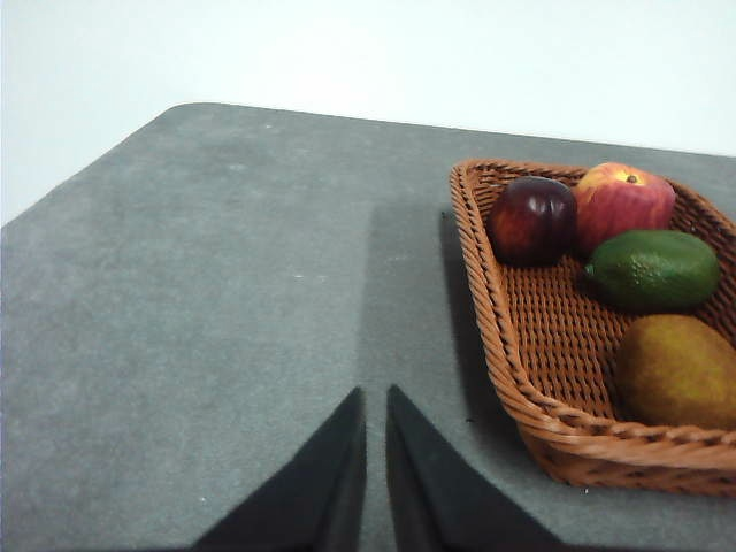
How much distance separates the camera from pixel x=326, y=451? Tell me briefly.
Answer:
That's 9.1 cm.
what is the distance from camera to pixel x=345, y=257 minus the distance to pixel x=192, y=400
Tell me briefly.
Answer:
It's 13.2 cm farther away.
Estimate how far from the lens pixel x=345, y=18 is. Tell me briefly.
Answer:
Looks like 63.6 cm.
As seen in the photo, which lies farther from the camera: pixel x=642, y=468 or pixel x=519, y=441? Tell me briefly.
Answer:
pixel x=519, y=441
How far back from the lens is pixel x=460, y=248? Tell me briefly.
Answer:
42.4 cm or so.
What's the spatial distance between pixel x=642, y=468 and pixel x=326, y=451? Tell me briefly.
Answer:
Best guess: 18.7 cm.
